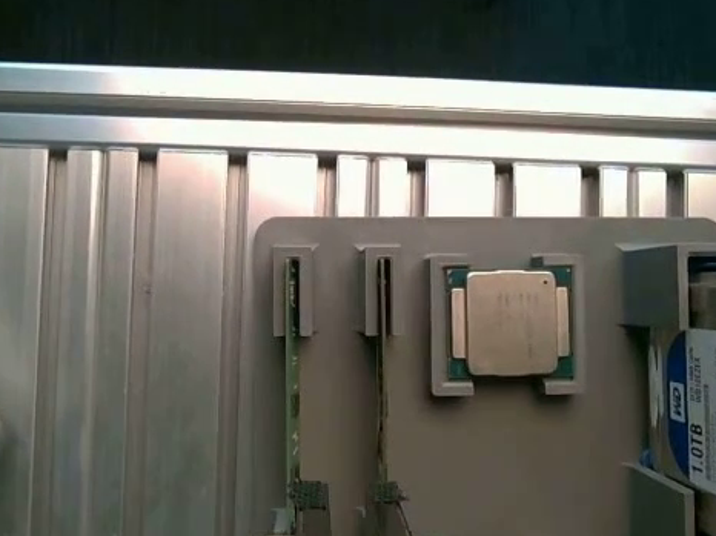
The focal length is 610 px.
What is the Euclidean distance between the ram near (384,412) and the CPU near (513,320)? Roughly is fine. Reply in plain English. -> That's roughly 6 cm.
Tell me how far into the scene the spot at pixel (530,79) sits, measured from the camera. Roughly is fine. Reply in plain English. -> Depth: 116 cm.
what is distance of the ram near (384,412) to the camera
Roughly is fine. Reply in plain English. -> The camera is 24 cm from the ram near (384,412).
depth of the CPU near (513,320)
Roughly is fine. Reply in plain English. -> Its depth is about 25 cm.
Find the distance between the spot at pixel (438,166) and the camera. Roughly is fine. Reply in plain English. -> About 28 cm.
